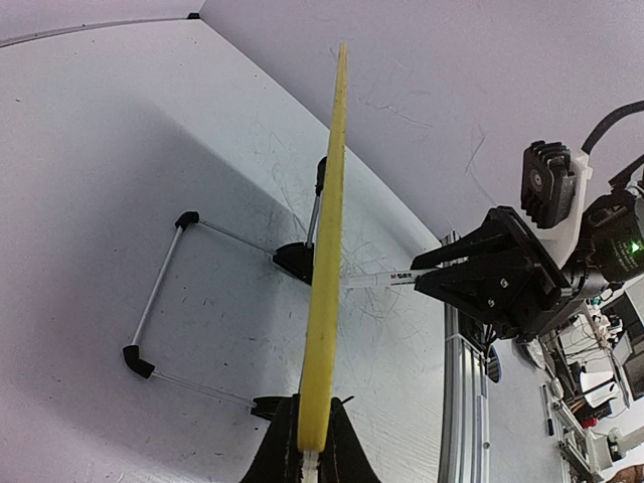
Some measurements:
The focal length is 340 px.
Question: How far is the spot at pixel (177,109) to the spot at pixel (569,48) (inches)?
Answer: about 26.6 inches

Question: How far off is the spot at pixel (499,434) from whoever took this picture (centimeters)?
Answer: about 44.2 centimeters

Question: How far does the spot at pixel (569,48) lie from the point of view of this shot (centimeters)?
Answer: about 44.8 centimeters

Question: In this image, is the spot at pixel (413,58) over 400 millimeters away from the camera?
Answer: yes

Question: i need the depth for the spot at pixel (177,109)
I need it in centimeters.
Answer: about 38.3 centimeters

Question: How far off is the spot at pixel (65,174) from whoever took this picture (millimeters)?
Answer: about 236 millimeters

